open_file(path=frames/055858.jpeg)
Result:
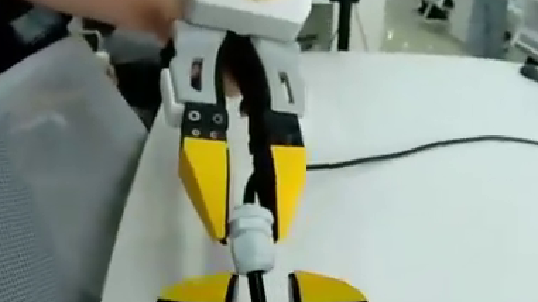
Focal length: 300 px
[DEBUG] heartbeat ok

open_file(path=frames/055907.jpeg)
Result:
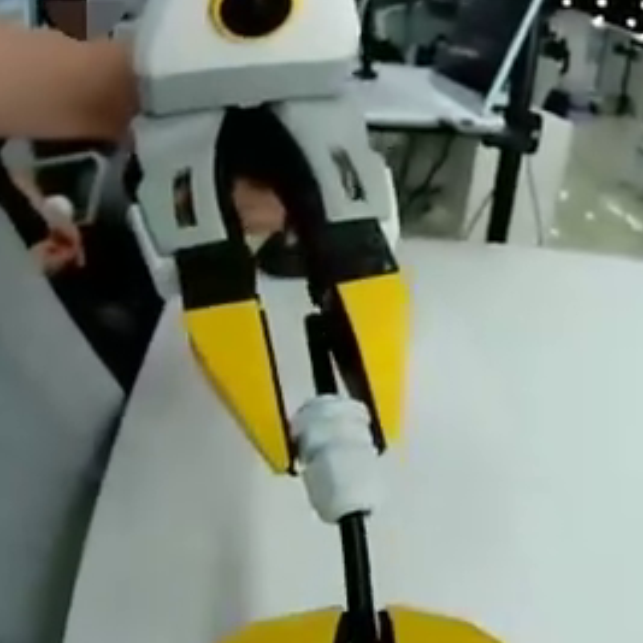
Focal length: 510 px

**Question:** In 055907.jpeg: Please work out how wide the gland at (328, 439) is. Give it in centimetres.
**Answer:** 2.2 cm

